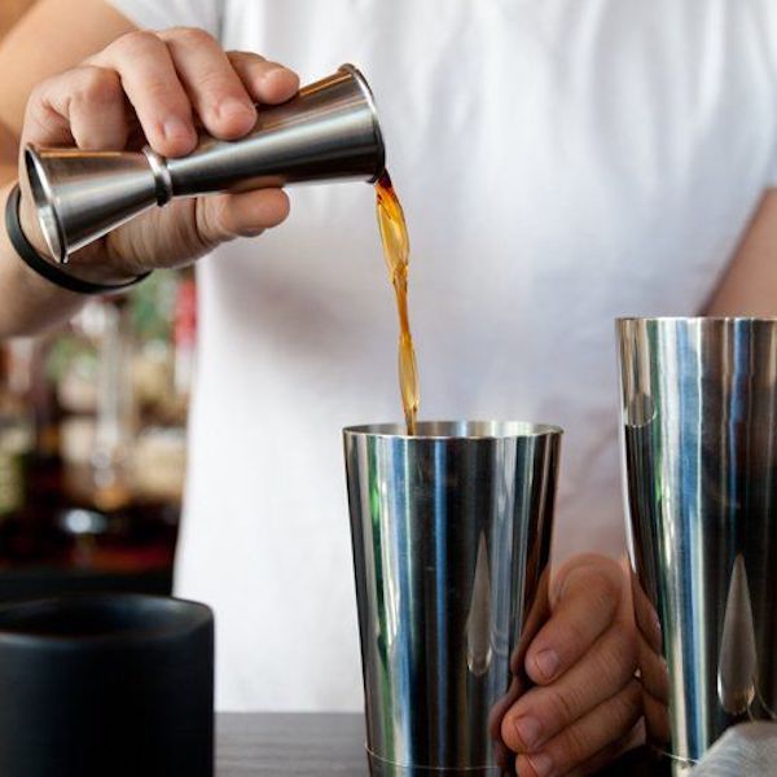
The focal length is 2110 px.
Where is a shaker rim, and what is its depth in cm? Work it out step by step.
Pixel: (457, 430)
Edges: (343, 430), (561, 430)
Apparent size = 561 - 343 = 218 px
Physical size ~ 8.8 cm
Distance from the camera = focal length * physical size / apparent size = 2110 * 8.8 / 218 = 85.2 cm
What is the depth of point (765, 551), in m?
0.780
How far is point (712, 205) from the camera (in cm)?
120.7
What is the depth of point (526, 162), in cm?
119.3
